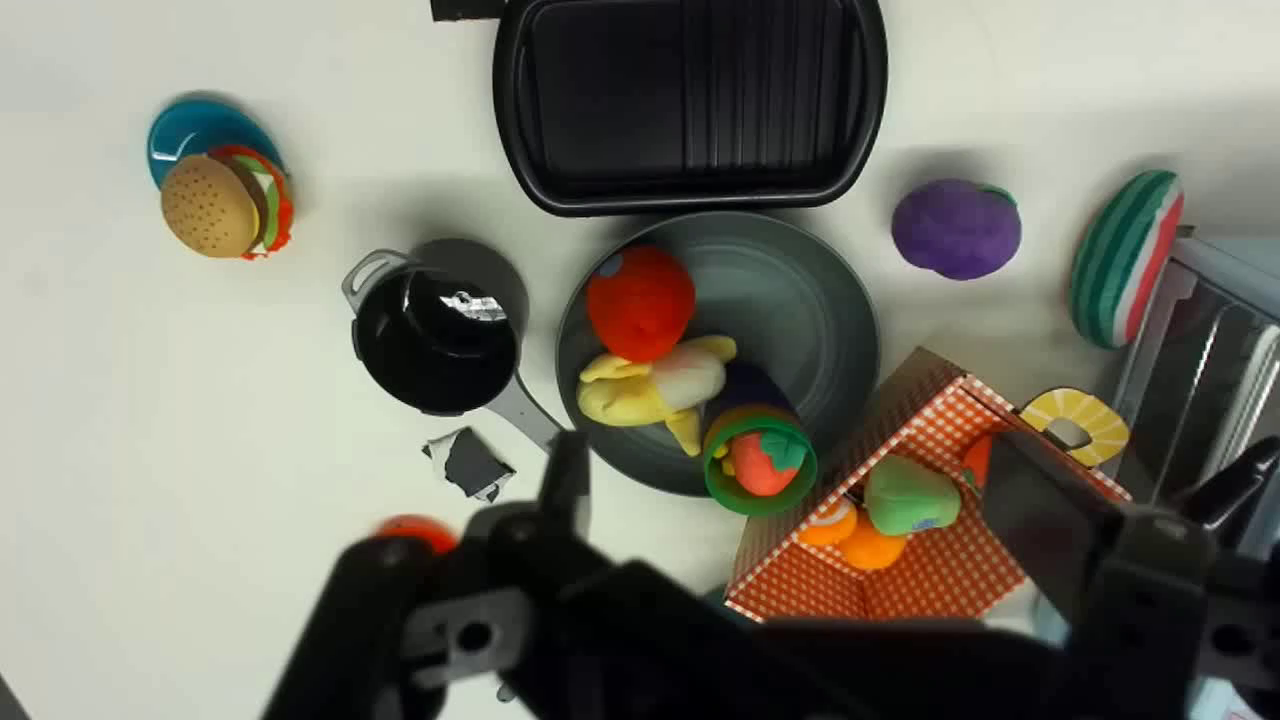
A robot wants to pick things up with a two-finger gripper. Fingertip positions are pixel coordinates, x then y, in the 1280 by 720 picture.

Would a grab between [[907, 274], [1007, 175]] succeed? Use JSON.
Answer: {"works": true}

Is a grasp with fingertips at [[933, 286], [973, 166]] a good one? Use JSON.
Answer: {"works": true}

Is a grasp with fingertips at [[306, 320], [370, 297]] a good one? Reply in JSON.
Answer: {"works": false, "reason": "finger_hits_object"}

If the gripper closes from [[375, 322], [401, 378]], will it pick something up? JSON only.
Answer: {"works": false, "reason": "too_narrow"}

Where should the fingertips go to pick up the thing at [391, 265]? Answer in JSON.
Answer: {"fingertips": [[439, 224], [443, 289]]}

